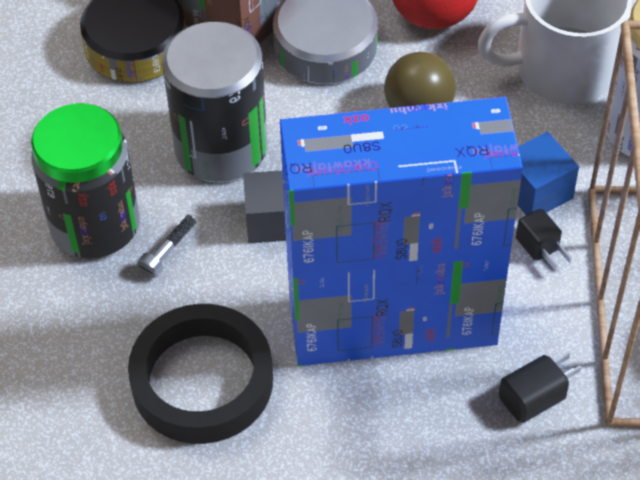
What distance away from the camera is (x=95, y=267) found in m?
1.225

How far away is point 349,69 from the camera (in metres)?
1.313

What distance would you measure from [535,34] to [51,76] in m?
0.394

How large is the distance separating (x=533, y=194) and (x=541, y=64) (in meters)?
0.126

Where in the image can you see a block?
(264, 206)

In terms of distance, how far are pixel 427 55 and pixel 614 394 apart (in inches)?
12.61

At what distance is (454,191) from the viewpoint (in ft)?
3.350

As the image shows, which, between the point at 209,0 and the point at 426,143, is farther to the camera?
the point at 209,0

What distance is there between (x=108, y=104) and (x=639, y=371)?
47.3cm

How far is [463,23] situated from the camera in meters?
1.363

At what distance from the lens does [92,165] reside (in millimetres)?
1143

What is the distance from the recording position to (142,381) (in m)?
1.139

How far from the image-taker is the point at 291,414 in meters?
1.150

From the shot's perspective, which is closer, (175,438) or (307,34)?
(175,438)

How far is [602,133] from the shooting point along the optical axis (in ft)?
3.927

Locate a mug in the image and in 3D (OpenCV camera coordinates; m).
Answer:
(560, 52), at (0.187, -0.145, 1.264)

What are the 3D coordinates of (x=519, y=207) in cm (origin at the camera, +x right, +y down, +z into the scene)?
(15.3, -2.5, 125.1)

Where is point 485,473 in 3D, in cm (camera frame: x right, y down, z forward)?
(11.4, 16.1, 112.1)

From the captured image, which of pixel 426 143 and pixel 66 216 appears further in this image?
pixel 66 216
